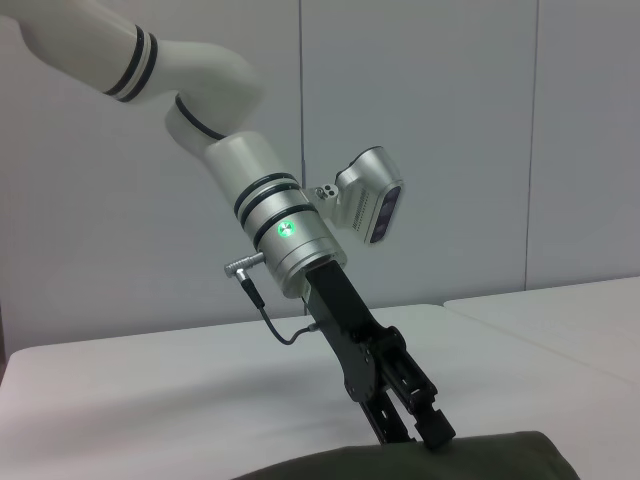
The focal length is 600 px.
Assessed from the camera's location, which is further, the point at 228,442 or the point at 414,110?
the point at 414,110

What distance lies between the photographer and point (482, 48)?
925 millimetres

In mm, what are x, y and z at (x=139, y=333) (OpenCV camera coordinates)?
(-249, 123, 813)

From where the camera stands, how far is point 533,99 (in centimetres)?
97.2

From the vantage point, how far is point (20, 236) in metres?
0.74

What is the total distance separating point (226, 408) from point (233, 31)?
1.598ft

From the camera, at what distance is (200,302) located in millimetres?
836

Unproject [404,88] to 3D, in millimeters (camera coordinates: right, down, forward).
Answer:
(115, -225, 891)

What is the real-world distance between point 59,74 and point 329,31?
35.1 cm

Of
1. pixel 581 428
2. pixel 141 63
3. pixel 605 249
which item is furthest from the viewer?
pixel 605 249

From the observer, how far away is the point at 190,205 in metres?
0.81

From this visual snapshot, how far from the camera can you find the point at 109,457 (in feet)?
1.52

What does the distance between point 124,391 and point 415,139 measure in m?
0.55

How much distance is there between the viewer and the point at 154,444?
19.11 inches

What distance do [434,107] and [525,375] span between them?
445 mm

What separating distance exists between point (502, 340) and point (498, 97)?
40.3cm

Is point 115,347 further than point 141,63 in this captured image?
Yes

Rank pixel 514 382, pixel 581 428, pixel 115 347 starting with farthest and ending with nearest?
1. pixel 115 347
2. pixel 514 382
3. pixel 581 428

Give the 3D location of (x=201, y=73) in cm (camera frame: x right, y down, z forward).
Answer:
(-9.3, -12.6, 45.4)

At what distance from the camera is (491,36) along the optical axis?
92.7 centimetres

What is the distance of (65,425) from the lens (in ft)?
1.71

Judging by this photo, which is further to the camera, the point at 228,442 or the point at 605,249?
the point at 605,249
